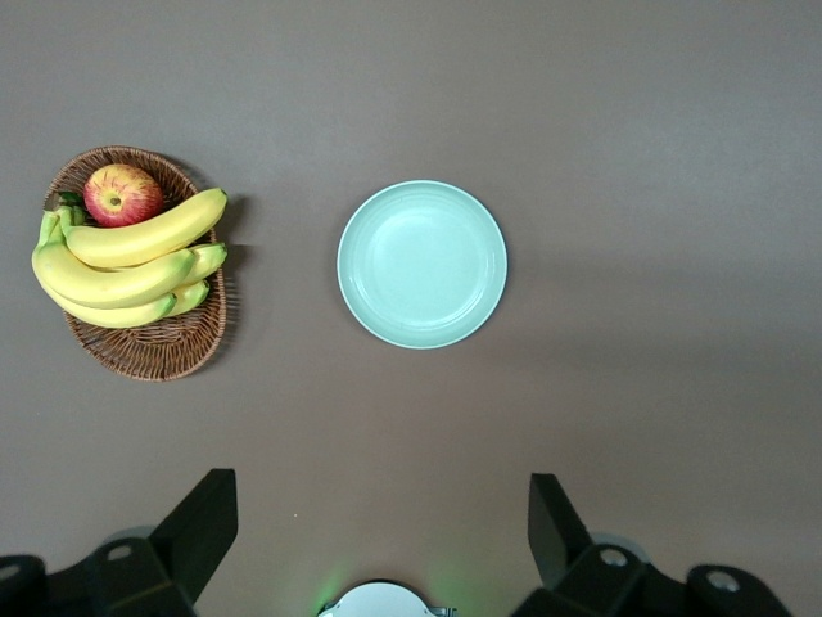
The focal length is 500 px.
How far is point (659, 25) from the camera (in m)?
0.539
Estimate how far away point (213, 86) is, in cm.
56.6
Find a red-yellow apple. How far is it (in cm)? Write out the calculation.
Position in the image: (121, 196)
Opposite edges: (114, 163), (130, 224)
Size in pixels = √((130 − 114)² + (224 − 163)²) = 63 px
Physical size ≈ 6.6 cm
Depth = focal length × physical size ÷ size in pixels = 500 × 6.6 ÷ 63 = 52.4 cm
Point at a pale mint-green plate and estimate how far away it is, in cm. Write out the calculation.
Position in the image: (420, 257)
Opposite edges: (338, 264), (506, 264)
Size in pixels = 506 − 338 = 168 px
Physical size ≈ 19.8 cm
Depth = focal length × physical size ÷ size in pixels = 500 × 19.8 ÷ 168 = 58.9 cm
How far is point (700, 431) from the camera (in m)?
0.649
